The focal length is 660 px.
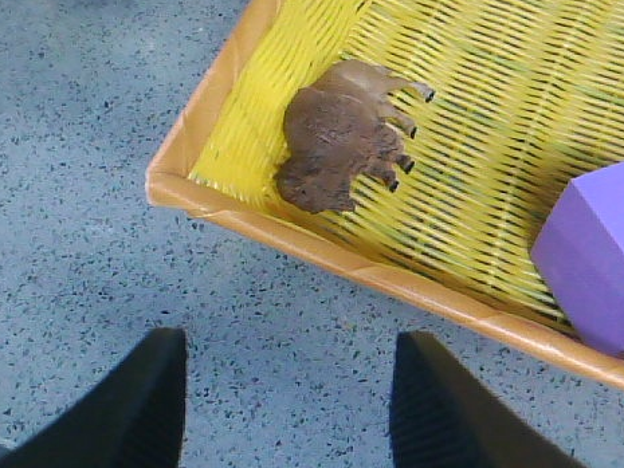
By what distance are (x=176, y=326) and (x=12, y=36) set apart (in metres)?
0.18

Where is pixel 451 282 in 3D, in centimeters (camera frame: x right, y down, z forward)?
(6.2, 2.1, 29.7)

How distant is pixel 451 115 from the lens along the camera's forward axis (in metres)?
0.34

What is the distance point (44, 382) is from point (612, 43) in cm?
33.4

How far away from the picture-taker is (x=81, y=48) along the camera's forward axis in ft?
1.12

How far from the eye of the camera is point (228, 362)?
0.919ft

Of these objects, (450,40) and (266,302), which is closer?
(266,302)

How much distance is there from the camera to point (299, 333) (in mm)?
288

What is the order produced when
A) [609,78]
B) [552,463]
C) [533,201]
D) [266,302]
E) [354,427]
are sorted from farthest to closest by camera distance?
[609,78] → [533,201] → [266,302] → [354,427] → [552,463]

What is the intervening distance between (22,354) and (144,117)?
0.417 ft

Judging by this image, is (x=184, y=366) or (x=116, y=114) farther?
(x=116, y=114)

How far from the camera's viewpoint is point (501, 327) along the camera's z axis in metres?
0.22

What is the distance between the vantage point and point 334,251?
224 mm

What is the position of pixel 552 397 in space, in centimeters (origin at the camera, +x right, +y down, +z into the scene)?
(10.1, 6.9, 28.7)

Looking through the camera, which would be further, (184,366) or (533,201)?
(533,201)

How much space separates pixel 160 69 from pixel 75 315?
5.36 inches

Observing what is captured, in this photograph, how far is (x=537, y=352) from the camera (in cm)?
21.9

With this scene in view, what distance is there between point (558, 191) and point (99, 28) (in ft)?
0.82

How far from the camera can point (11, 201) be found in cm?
30.5

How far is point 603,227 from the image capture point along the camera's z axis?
25.2 cm

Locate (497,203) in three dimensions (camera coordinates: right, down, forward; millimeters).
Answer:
(88, -15, 318)

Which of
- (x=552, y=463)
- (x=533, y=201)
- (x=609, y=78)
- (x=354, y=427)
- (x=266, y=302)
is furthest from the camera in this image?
(x=609, y=78)

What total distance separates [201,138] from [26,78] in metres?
0.14
